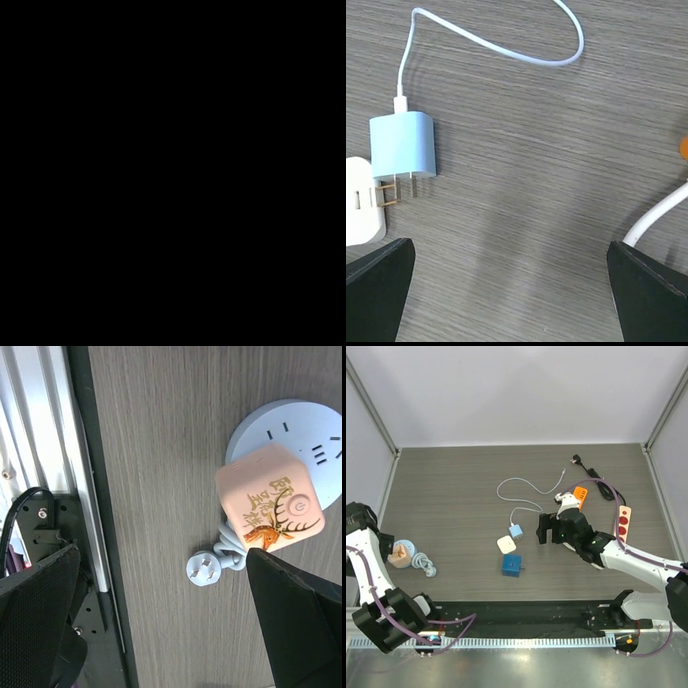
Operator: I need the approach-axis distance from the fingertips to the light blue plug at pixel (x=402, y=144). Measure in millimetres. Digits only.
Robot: 99
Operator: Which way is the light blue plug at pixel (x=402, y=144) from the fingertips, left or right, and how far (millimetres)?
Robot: left by 74
